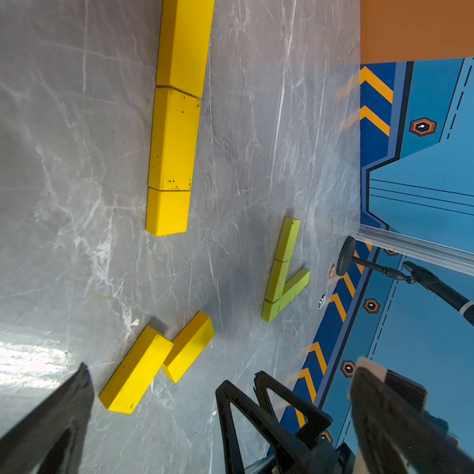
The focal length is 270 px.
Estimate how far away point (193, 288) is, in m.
0.259
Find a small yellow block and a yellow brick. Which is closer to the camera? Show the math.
Small yellow block: pixel (278, 275), depth ~ 39.1 cm
Yellow brick: pixel (168, 206), depth ~ 18.7 cm
Comparison: 18.7 < 39.1
Closer to the camera: yellow brick
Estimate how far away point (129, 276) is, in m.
0.196
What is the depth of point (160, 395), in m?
0.265
